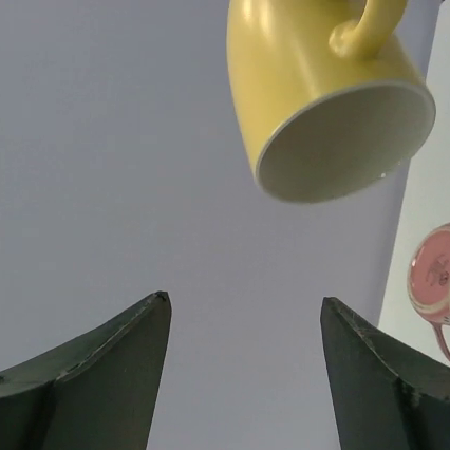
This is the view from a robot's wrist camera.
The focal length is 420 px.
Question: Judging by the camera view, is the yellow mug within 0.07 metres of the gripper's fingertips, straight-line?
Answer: no

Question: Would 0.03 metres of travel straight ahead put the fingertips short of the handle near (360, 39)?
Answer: yes

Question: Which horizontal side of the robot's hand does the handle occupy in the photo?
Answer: right

